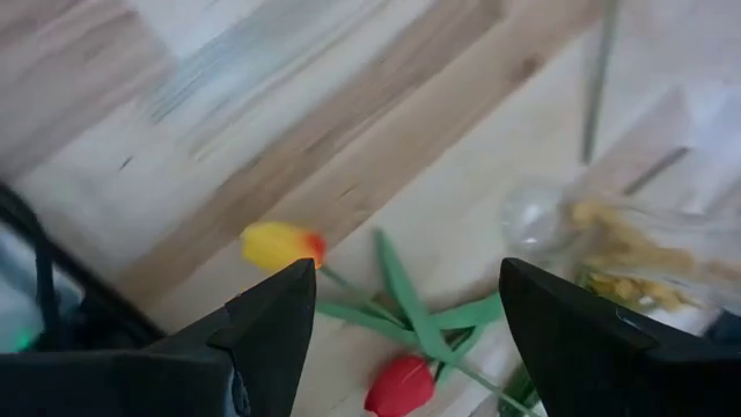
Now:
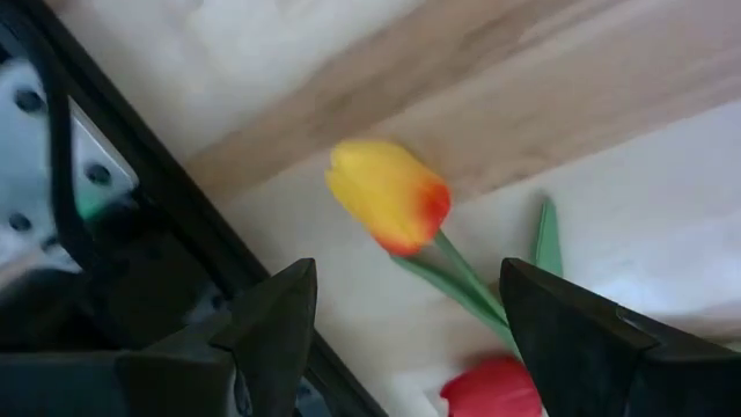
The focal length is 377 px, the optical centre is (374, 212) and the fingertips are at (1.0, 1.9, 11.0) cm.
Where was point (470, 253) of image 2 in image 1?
[350, 278]
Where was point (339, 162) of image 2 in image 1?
[250, 236]
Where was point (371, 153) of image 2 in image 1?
[270, 225]
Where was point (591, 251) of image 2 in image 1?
[416, 259]
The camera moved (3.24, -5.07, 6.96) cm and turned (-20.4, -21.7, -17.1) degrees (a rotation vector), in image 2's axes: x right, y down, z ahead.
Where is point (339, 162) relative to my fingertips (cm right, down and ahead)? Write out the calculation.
In image 1: (250, 236)
Lens distortion: small
With the camera's turn undone = (250, 236) rotated by (20.4, 21.7, 17.1) degrees = (413, 84)
Shift in y = 84 - 162 = -78 px
Pixels from centre = 84 - 212 = -128 px
Depth = (focal length · move down - pixels from centre · move ahead) / shift = (377 · (-5.07) - (-128) · 6.96) / (-78) = (-1911.39 - (-890.88)) / (-78) = -1020.51 / (-78) = 13.1 cm
Right of the camera = (x - centre x) · depth / focal length = (339 - 374) · 13.1 / 377 = -1.2 cm
Down from the camera = (y - centre y) · depth / focal length = (162 - 212) · 13.1 / 377 = -1.7 cm
From the fingertips = (right, down, depth) - fingertips = (-1.2, -1.7, 13.1) - (1.0, 1.9, 11.0) = (-2.2, -3.6, 2.1) cm
Would the fingertips close on that exact spot? no
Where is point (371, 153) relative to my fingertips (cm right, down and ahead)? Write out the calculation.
In image 1: (270, 225)
Lens distortion: small
With the camera's turn undone = (270, 225) rotated by (20.4, 21.7, 17.1) degrees = (435, 77)
Shift in y = 77 - 153 = -76 px
Pixels from centre = 77 - 212 = -135 px
Depth = (focal length · move down - pixels from centre · move ahead) / shift = (377 · (-5.07) - (-135) · 6.96) / (-76) = (-1911.39 - (-939.6)) / (-76) = -971.79 / (-76) = 12.8 cm
Right of the camera = (x - centre x) · depth / focal length = (371 - 374) · 12.8 / 377 = -0.1 cm
Down from the camera = (y - centre y) · depth / focal length = (153 - 212) · 12.8 / 377 = -2.0 cm
From the fingertips = (right, down, depth) - fingertips = (-0.1, -2.0, 12.8) - (1.0, 1.9, 11.0) = (-1.1, -3.9, 1.8) cm
Would the fingertips close on that exact spot? no
